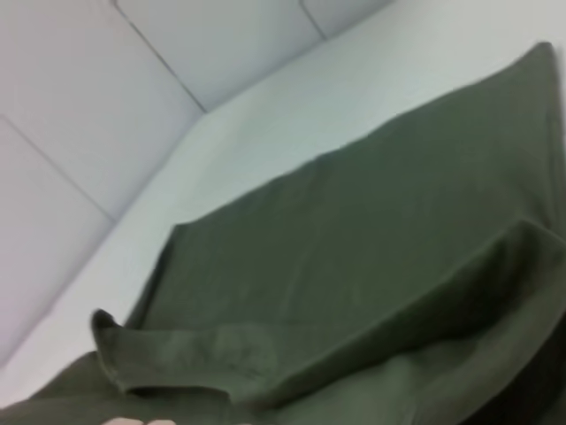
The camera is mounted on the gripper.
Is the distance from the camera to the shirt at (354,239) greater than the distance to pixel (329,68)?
No.
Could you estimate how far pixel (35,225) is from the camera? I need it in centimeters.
96.8 cm.
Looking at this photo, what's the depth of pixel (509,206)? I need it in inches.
14.0 in.
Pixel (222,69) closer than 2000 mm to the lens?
Yes.
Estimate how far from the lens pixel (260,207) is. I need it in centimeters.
63.4 cm.
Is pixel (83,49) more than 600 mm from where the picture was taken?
Yes.
